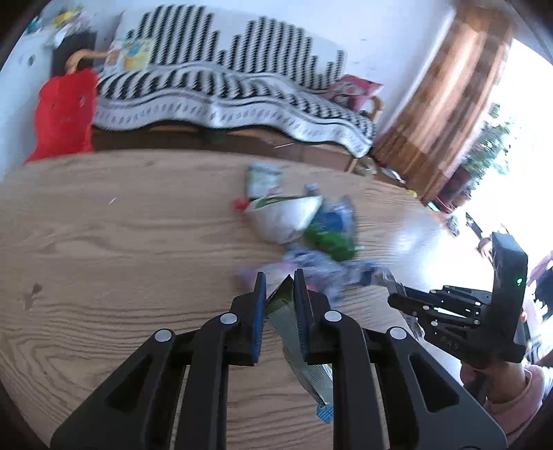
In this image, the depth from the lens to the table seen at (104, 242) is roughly 191mm.
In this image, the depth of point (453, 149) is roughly 1423mm.
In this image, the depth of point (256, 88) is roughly 792mm.
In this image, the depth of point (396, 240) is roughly 380mm.
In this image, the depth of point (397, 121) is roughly 1872mm.
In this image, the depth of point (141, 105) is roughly 609mm.
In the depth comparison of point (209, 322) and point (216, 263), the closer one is point (209, 322).
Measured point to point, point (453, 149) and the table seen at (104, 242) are 2386mm apart.
